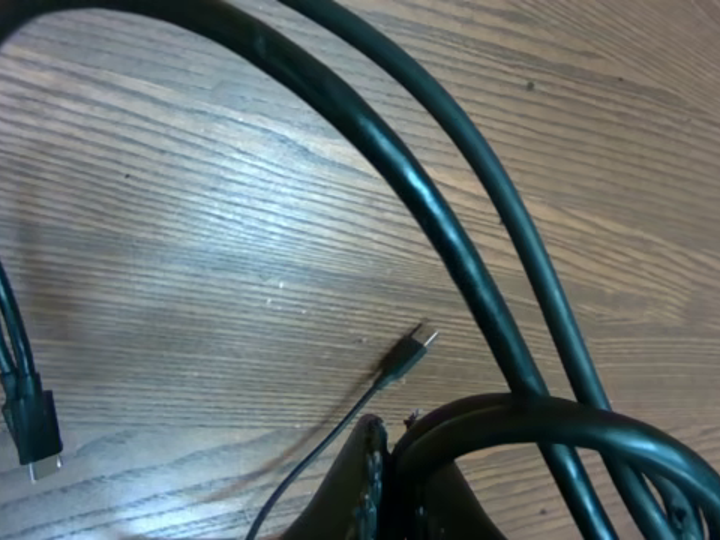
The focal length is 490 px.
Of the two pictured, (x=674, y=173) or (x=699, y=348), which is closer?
(x=674, y=173)

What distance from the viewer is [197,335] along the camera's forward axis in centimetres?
25.3

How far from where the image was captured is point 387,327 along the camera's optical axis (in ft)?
0.966

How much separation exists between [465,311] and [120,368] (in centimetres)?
19.8

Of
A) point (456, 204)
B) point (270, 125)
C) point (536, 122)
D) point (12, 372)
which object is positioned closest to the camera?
point (12, 372)

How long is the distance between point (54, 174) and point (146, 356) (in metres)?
0.091

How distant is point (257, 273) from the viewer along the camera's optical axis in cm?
26.3

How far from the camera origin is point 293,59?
0.202 ft

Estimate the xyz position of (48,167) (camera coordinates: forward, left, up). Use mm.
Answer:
(226, 136, 45)

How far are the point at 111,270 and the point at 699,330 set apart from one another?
46.6 centimetres

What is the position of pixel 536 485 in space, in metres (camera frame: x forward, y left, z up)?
(0.350, -0.131, -0.160)

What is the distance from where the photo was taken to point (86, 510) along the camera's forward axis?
240mm

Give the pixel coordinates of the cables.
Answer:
[407, 354]

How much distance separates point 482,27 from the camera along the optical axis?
1.004 ft

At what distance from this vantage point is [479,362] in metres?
0.322

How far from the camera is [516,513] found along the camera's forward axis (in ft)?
1.130

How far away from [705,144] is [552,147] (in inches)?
7.28

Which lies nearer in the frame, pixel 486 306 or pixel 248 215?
pixel 486 306
